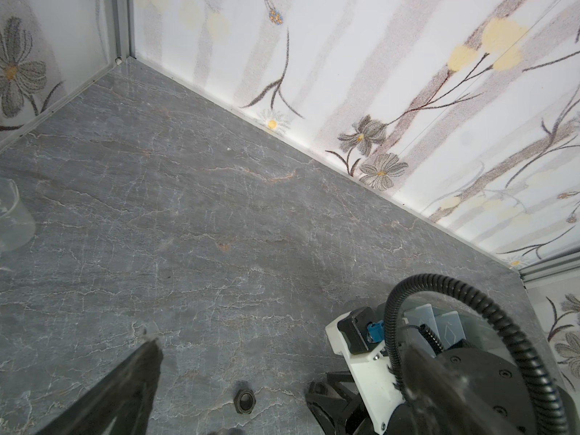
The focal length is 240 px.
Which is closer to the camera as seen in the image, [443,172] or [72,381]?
[72,381]

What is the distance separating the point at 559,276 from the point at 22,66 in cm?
121.5

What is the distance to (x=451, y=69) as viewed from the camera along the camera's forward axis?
0.431 metres

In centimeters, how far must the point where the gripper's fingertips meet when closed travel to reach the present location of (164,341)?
22.3

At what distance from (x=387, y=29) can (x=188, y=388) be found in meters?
0.543

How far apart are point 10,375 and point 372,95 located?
0.593m

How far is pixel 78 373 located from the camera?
0.708 feet

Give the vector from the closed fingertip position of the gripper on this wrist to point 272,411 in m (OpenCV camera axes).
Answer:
(-0.016, 0.157, 0.182)

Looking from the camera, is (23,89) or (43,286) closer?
(43,286)

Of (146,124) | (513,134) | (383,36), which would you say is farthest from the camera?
(513,134)

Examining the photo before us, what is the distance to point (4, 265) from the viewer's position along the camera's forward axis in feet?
0.734

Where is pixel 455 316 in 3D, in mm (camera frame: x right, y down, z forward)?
(275, 155, 421)

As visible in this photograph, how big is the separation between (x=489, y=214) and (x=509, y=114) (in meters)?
0.264

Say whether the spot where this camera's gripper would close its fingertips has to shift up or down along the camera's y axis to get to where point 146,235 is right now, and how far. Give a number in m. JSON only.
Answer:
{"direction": "up", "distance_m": 0.029}

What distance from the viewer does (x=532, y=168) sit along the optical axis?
0.546 metres

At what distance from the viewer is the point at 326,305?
1.233 feet

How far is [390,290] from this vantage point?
455 mm

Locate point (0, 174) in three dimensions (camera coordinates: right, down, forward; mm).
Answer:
(-324, -45, 255)

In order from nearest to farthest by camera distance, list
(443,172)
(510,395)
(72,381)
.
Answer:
(510,395), (72,381), (443,172)

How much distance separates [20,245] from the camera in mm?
235

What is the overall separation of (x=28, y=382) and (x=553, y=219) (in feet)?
3.249

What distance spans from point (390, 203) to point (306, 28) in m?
0.385

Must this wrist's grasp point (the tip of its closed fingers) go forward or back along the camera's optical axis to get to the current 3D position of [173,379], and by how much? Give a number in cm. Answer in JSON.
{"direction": "forward", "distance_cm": 15.2}

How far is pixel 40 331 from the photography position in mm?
216

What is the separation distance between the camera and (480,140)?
0.514m

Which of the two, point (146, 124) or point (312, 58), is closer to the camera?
point (146, 124)

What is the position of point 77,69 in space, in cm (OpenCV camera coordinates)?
(-33.8, -22.1, 36.7)
